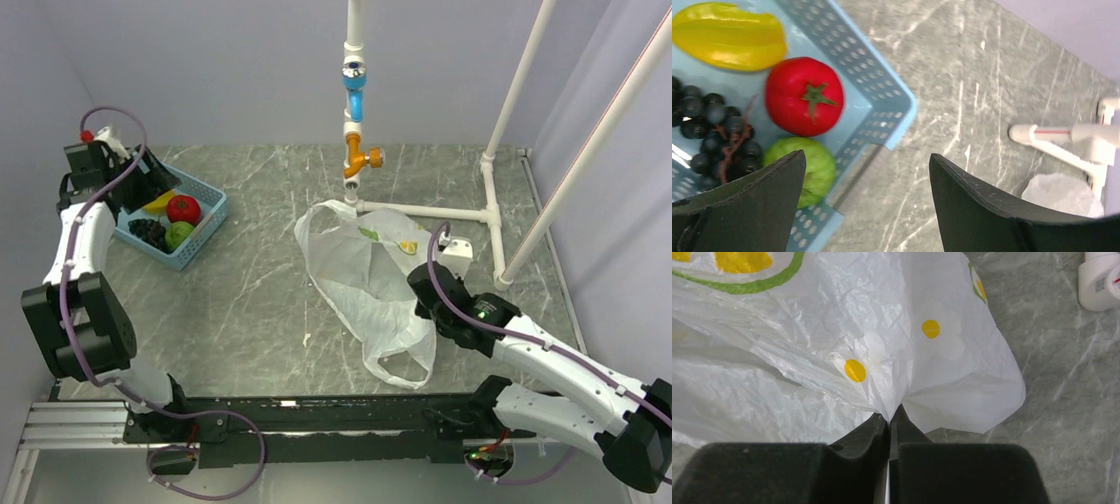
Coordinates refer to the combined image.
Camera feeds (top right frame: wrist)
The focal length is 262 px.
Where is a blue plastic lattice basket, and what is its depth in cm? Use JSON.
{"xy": [888, 110], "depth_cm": 31.5}
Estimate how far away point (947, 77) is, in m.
0.42
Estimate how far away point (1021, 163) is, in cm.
53.2
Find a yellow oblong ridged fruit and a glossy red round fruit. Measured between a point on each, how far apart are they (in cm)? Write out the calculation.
Yellow oblong ridged fruit: at (727, 35), depth: about 22.6 cm
Glossy red round fruit: at (803, 95), depth: about 24.4 cm
Offset in the image plane: about 8.0 cm
Depth offset = 24.4 - 22.6 = 1.8 cm
Distance = sqrt(offset in the image plane^2 + depth offset^2) = sqrt(8.0^2 + 1.8^2) = 8.2 cm
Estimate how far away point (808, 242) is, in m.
0.23
